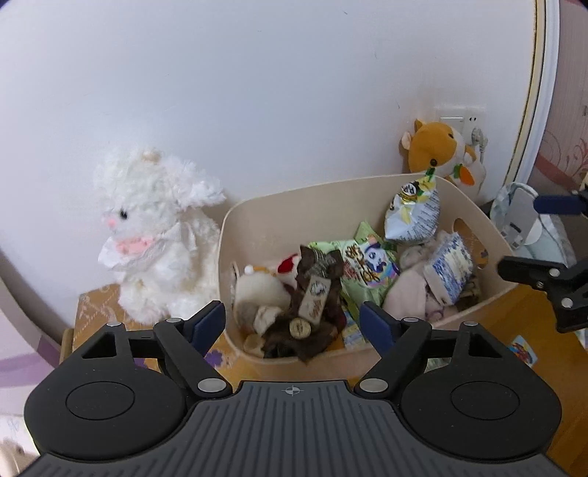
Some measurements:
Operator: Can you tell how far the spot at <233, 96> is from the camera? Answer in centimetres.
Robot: around 28.5 cm
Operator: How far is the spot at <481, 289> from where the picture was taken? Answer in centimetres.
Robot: around 26.0 cm
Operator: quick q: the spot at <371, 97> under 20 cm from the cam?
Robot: no
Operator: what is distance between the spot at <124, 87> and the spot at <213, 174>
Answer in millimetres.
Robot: around 167 mm
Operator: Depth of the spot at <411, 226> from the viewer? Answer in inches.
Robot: around 10.7 in
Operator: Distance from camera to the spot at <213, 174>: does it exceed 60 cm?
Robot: no
